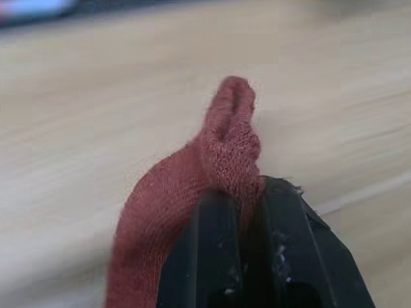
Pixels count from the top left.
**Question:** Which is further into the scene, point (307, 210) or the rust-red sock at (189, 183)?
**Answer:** the rust-red sock at (189, 183)

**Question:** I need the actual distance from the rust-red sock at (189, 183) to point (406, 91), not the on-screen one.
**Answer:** 10.3 cm

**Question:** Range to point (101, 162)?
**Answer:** 11.3 cm

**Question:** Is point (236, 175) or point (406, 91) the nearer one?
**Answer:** point (236, 175)

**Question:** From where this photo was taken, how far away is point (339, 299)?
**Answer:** 5.9 cm

